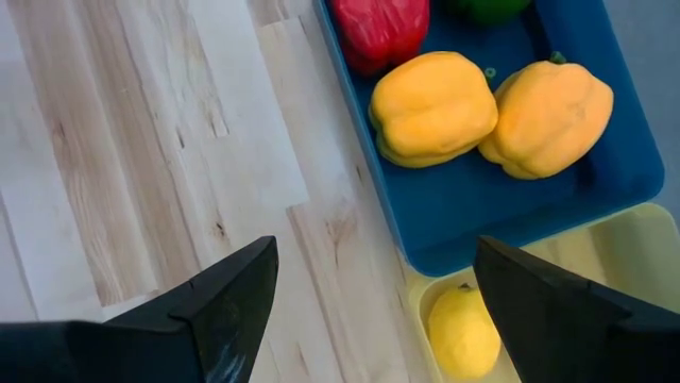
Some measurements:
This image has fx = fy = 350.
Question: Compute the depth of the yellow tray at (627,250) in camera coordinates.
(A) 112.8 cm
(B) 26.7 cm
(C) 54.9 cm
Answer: B

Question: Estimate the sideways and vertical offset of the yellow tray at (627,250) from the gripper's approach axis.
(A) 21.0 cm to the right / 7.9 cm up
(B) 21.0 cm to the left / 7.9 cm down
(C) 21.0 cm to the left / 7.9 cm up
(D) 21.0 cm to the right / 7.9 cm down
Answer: D

